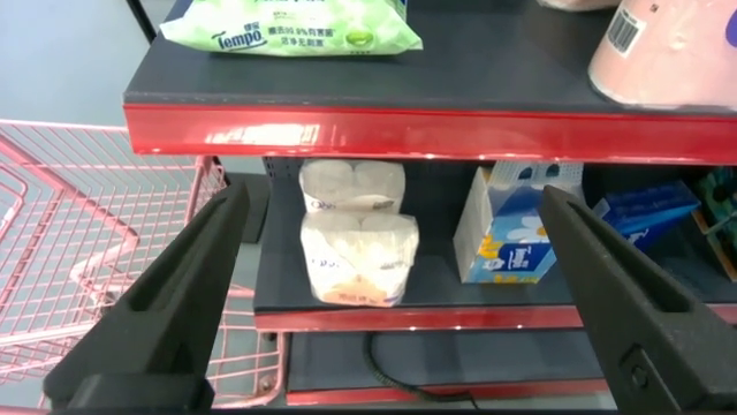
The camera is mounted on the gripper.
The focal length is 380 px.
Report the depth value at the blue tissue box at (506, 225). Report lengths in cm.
52
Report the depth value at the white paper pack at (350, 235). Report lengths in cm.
55
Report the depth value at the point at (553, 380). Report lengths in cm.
103
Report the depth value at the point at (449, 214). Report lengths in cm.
77
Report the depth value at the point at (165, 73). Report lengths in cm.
31
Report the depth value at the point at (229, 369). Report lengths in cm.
106
